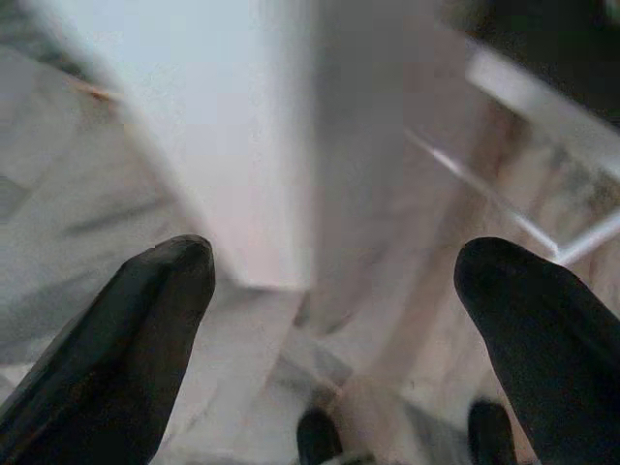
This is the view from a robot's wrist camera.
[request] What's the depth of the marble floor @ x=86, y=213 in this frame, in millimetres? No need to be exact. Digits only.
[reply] 839
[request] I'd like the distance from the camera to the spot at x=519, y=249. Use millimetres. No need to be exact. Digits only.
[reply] 88
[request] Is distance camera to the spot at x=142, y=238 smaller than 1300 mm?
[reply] yes
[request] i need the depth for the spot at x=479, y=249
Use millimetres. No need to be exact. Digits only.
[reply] 94
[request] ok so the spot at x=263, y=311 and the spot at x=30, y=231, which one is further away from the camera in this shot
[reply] spot at x=30, y=231
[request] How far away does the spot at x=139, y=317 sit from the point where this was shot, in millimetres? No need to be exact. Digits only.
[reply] 64
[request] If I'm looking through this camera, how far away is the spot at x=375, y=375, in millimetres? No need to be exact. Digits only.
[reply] 680
